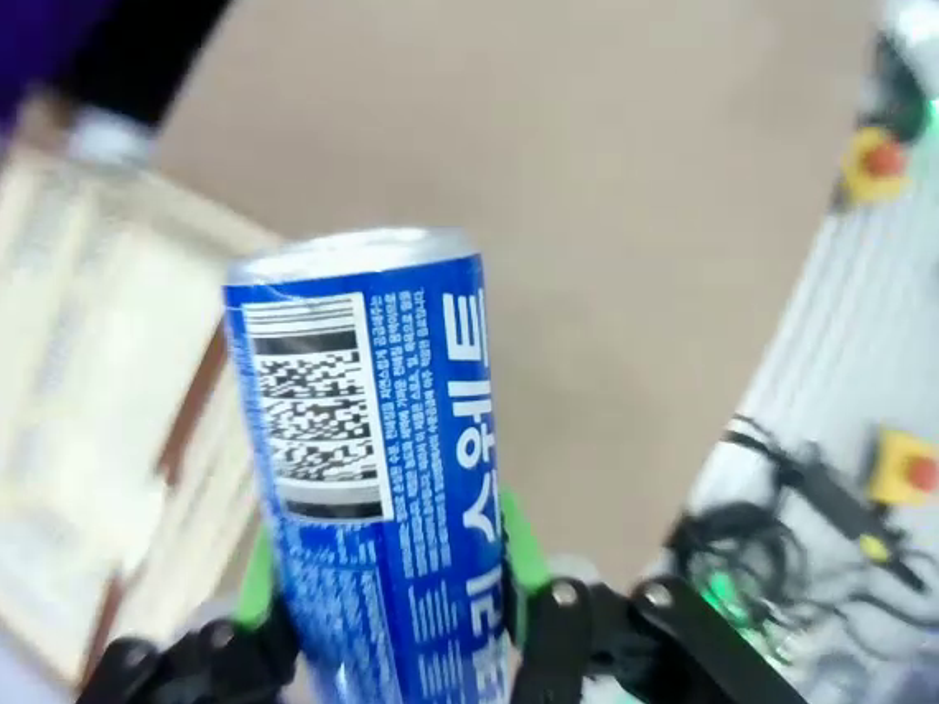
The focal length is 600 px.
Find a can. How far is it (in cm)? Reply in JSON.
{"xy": [358, 330], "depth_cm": 9.9}
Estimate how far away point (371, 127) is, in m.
0.498
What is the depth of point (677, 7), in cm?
43.5
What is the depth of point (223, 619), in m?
0.110
